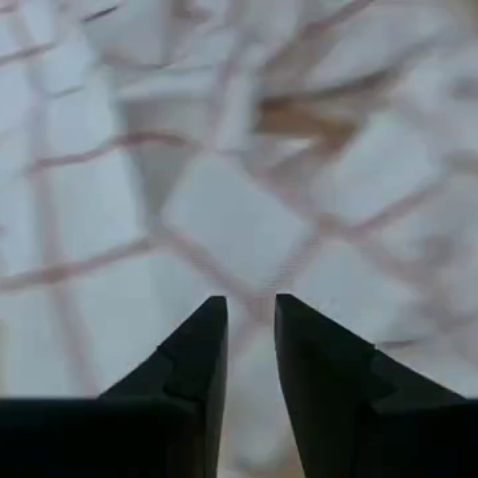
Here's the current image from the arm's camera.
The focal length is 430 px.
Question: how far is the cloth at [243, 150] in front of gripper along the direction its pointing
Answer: Roughly 6.1 inches.

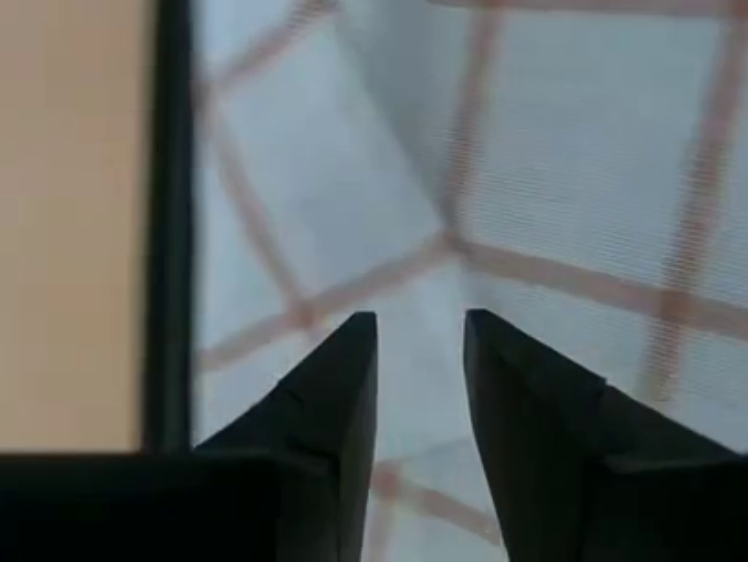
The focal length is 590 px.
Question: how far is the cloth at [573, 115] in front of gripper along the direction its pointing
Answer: Roughly 1.7 inches.

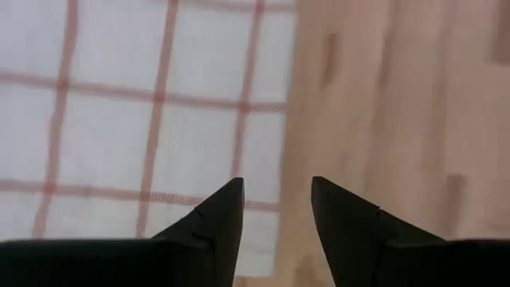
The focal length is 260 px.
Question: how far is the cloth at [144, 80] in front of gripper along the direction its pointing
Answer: Roughly 2.9 inches.

